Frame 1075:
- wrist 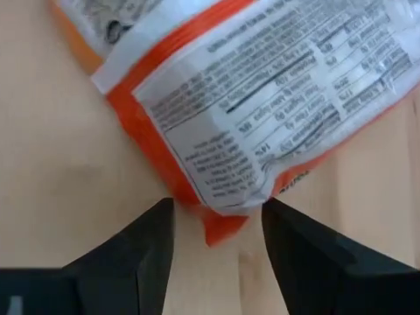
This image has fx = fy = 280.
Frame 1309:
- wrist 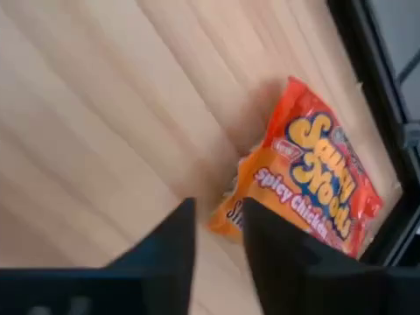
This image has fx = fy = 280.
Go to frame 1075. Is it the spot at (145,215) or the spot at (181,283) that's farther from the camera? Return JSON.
{"result": "spot at (181,283)"}
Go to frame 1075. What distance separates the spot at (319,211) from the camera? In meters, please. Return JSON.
{"result_m": 0.125}
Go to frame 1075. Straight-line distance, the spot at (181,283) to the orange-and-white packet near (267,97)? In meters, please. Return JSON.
{"result_m": 0.076}
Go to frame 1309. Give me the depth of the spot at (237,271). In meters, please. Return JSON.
{"result_m": 0.202}
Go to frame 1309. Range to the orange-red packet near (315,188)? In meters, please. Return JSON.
{"result_m": 0.183}
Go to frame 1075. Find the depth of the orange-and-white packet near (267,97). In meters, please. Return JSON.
{"result_m": 0.082}
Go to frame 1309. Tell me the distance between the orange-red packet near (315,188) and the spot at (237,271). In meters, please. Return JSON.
{"result_m": 0.080}
